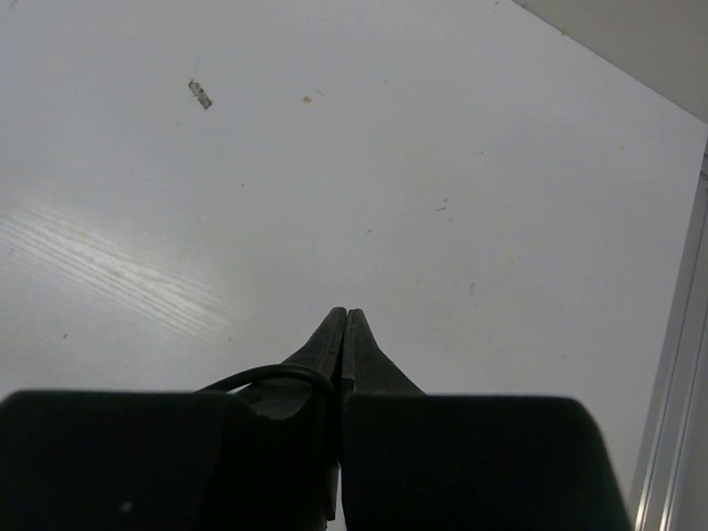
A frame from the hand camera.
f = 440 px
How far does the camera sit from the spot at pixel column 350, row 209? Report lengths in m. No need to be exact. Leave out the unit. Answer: 0.42
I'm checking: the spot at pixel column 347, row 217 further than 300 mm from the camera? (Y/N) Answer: Y
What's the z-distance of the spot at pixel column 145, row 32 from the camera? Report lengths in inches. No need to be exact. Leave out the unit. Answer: 16
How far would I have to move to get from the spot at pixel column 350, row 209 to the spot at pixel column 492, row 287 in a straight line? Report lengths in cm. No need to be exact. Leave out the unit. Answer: 16
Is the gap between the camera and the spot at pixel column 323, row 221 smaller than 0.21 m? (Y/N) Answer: N
